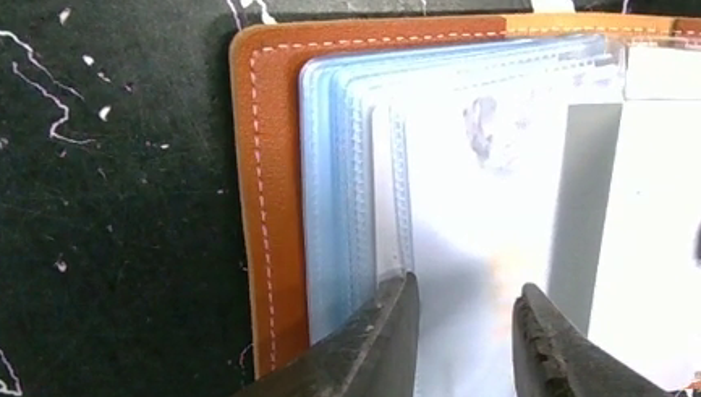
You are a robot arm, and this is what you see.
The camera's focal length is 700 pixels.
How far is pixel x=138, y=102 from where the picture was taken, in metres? 0.131 metres
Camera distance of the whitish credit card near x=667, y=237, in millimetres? 159 millimetres
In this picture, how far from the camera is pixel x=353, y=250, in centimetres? 14.5 centimetres
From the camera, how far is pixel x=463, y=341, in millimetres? 161 millimetres
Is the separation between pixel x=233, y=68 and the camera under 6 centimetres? nope
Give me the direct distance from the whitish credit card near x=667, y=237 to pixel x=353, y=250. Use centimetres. 7.7 centimetres
